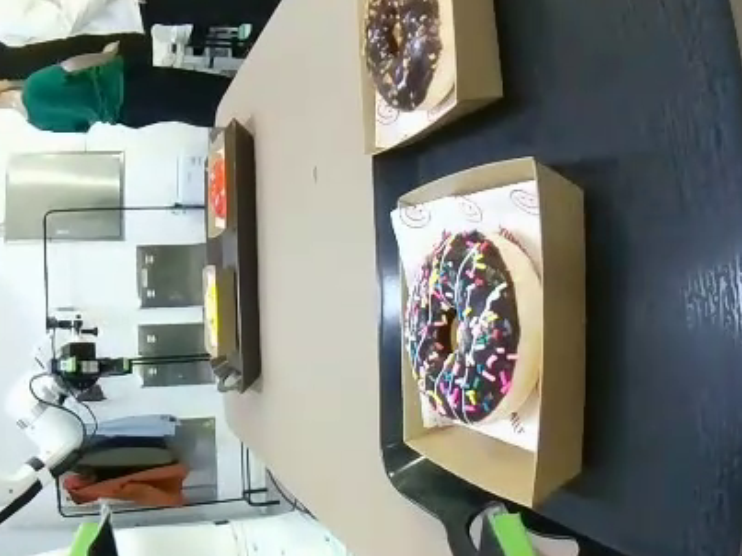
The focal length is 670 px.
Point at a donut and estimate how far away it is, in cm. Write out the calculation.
Pixel: (475, 293)
Edge pixels: (469, 424), (475, 231)
Size in the image = √((475 - 469)² + (424 - 231)²) = 193 px
True size ≈ 9.0 cm
Depth = focal length × true size / size in the image = 670 × 9.0 / 193 = 31.2 cm
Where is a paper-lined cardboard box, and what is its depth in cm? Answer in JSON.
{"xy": [521, 474], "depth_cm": 27.2}
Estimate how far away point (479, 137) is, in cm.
34.1
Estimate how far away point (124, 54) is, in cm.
257.5
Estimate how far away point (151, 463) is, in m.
4.045
